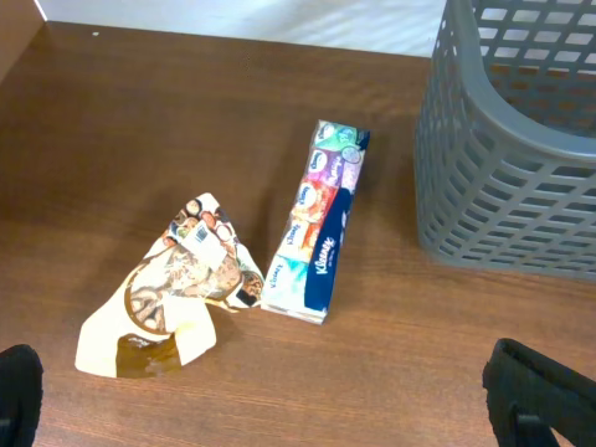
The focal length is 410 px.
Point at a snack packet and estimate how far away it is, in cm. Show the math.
Location: (147, 334)
Endpoints: (116, 376), (236, 236)
Span in pixels = √((236 − 116)² + (376 − 236)²) = 184 px
Actual span ≈ 19.3 cm
Depth = focal length × actual span / span in pixels = 410 × 19.3 / 184 = 43.0 cm
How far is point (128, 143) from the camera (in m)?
0.603
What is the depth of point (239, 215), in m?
0.543
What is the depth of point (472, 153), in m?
0.328
